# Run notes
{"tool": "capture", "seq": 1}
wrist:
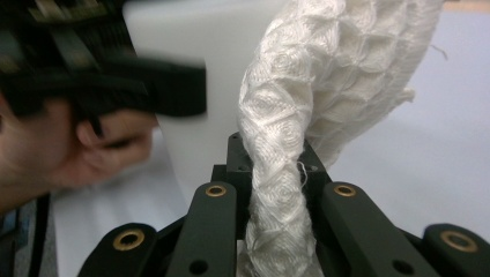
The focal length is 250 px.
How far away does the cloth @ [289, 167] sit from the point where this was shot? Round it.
0.07 m
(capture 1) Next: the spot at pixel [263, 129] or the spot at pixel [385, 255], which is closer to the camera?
The spot at pixel [385, 255]
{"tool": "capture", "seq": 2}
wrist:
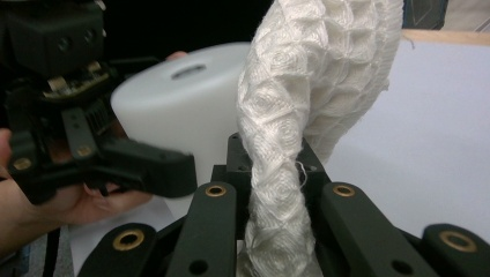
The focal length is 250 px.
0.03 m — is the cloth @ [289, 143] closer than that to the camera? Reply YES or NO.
NO
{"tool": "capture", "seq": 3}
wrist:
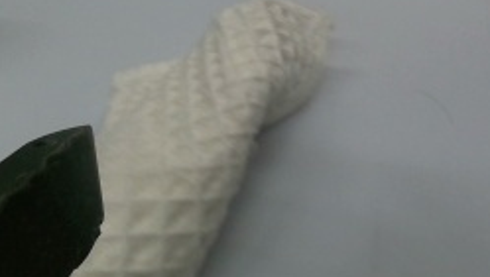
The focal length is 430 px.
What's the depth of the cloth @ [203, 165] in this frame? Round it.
0.17 m
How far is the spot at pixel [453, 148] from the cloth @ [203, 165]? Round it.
0.12 m
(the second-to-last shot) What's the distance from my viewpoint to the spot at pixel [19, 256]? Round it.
1.15 m
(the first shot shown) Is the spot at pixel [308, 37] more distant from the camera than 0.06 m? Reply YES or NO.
YES
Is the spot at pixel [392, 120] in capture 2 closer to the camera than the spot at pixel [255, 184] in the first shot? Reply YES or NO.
NO
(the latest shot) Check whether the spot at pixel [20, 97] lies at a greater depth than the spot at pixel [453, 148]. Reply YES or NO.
YES
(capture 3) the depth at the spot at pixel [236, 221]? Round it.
0.19 m
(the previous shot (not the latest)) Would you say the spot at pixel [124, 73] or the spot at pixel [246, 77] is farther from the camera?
The spot at pixel [124, 73]
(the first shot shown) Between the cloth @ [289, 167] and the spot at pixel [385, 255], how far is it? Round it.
0.03 m
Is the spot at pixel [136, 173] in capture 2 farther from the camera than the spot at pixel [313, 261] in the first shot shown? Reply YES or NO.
YES
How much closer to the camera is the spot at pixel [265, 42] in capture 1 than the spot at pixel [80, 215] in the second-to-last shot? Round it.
0.13 m
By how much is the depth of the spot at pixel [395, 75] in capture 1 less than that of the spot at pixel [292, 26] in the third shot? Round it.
0.12 m
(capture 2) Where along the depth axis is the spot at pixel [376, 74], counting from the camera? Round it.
0.09 m
